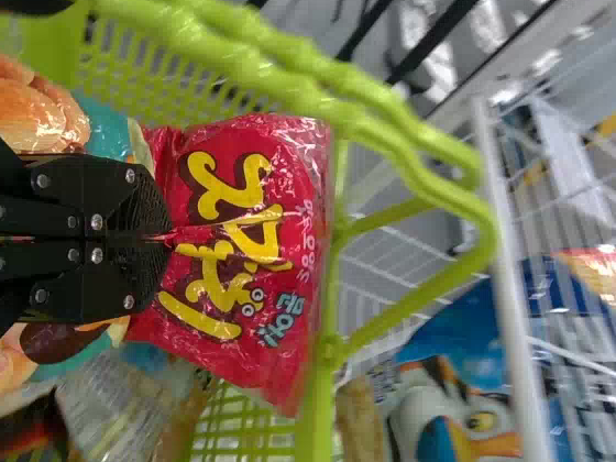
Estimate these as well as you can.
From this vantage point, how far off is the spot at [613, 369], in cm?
Looks like 29.9 centimeters.
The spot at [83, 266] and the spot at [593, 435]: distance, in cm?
Roughly 32.9 centimeters in a straight line.
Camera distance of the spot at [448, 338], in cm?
Around 38.6 centimeters.
